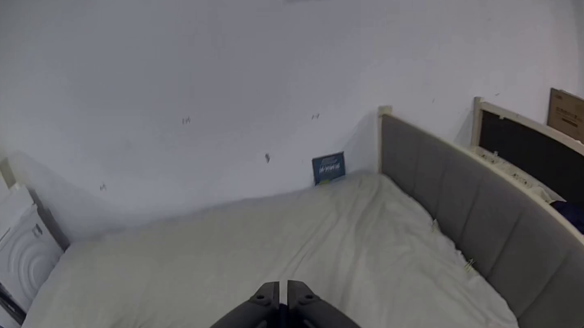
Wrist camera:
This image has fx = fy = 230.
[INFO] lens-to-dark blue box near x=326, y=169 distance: 49.3 inches
